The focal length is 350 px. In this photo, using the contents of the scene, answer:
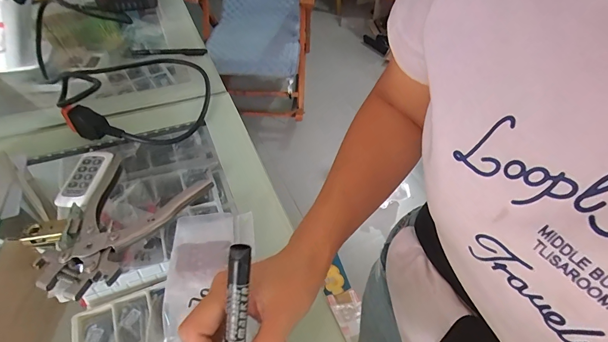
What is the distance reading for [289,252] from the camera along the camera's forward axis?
279mm

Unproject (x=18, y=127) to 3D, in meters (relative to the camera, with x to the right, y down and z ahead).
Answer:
(-0.411, -0.063, 0.498)

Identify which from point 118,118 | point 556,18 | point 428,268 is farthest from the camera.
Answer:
point 118,118

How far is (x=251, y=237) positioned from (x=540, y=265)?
271mm

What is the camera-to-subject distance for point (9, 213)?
390 mm

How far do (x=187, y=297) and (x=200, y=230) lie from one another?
76 millimetres

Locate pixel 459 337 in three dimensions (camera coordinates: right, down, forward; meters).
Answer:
(0.132, 0.141, 0.293)

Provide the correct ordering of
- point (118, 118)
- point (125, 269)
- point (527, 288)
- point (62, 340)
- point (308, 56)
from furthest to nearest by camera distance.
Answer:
point (308, 56), point (62, 340), point (118, 118), point (125, 269), point (527, 288)

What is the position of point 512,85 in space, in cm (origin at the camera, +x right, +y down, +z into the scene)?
(10.6, -4.4, 17.6)

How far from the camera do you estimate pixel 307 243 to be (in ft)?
0.92

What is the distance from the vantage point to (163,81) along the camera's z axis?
2.944 ft

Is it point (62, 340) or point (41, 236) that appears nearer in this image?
point (41, 236)

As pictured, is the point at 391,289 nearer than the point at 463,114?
No

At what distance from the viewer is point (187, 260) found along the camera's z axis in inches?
14.20

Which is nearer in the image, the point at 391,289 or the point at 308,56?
the point at 391,289

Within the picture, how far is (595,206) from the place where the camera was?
0.16m

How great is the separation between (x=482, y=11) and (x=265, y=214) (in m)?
0.29

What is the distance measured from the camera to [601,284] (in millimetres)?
156

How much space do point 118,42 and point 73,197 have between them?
0.93 metres

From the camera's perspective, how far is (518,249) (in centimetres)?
18.6

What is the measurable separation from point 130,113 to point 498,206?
525mm

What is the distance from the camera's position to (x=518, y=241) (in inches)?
7.29

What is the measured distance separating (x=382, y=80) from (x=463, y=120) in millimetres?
175
